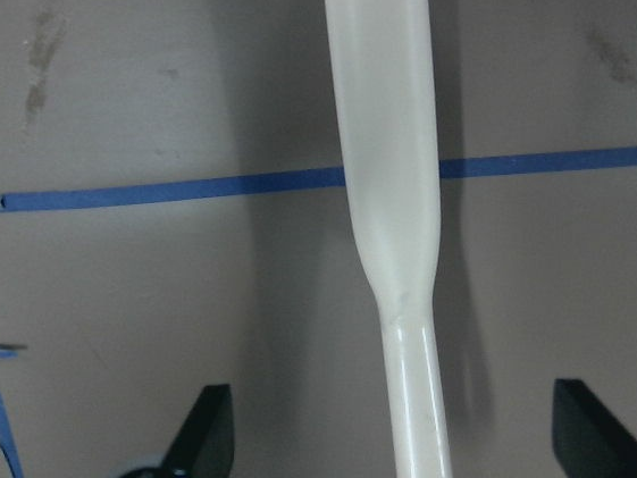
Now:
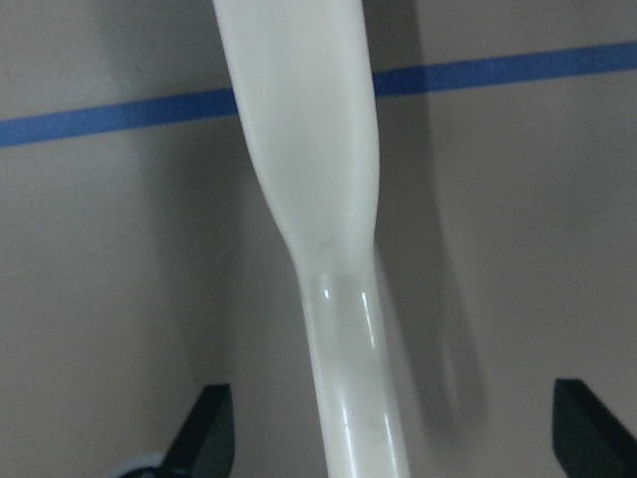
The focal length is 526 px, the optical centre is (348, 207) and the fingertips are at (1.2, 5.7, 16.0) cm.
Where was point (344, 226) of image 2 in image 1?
[415, 284]
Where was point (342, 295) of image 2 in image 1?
[410, 331]
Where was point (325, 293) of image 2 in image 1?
[399, 328]
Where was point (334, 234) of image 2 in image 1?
[408, 289]
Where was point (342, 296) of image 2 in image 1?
[410, 332]
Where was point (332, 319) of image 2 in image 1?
[402, 347]
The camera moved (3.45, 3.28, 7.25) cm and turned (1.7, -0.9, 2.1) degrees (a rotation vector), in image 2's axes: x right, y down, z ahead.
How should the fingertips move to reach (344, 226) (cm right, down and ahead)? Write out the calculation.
In image 1: (415, 284)
Lens distortion: small
Corrected for the turn = (415, 284) rotated by (-1.7, 0.9, -2.1) degrees = (427, 298)
Disparity in x = 427 − 344 = 83 px
Pixels from centre = 427 − 348 = 79 px
Depth = (focal length × move right − pixels from centre × move ahead) / disparity = (526 × 3.45 − 79 × 7.25) / 83 = (1814.7 − 572.75) / 83 = 1241.95 / 83 = 15.0 cm
Right of the camera = (x − centre x) × depth / focal length = (344 − 348) × 15.0 / 526 = -0.1 cm
Down from the camera = (y − centre y) × depth / focal length = (226 − 207) × 15.0 / 526 = 0.5 cm
Offset = (right, down, depth) − fingertips = (-0.1, 0.5, 15.0) − (1.2, 5.7, 16.0) = (-1.3, -5.2, -1.0) cm
Between the fingers? no
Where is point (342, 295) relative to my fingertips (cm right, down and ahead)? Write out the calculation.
In image 1: (410, 331)
Lens distortion: small
Corrected for the turn = (410, 331) rotated by (-1.7, 0.9, -2.1) degrees = (424, 345)
Disparity in x = 424 − 342 = 82 px
Pixels from centre = 424 − 348 = 76 px
Depth = (focal length × move right − pixels from centre × move ahead) / disparity = (526 × 3.45 − 76 × 7.25) / 82 = (1814.7 − 551) / 82 = 1263.7 / 82 = 15.4 cm
Right of the camera = (x − centre x) × depth / focal length = (342 − 348) × 15.4 / 526 = -0.2 cm
Down from the camera = (y − centre y) × depth / focal length = (295 − 207) × 15.4 / 526 = 2.6 cm
Offset = (right, down, depth) − fingertips = (-0.2, 2.6, 15.4) − (1.2, 5.7, 16.0) = (-1.4, -3.1, -0.6) cm
Between the fingers? no
